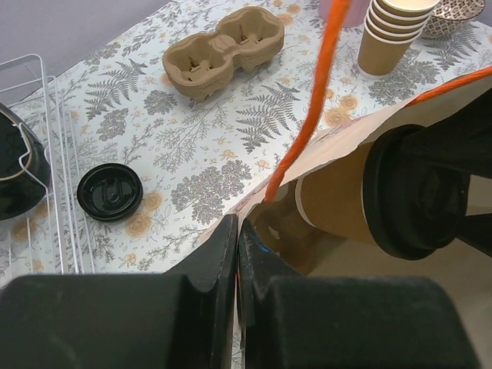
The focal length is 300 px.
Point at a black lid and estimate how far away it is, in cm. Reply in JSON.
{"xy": [110, 191], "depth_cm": 45.7}
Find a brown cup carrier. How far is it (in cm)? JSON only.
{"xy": [201, 64], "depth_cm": 53.9}
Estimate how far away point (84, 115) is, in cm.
54.8
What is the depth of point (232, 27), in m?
0.53
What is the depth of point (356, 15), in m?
0.58
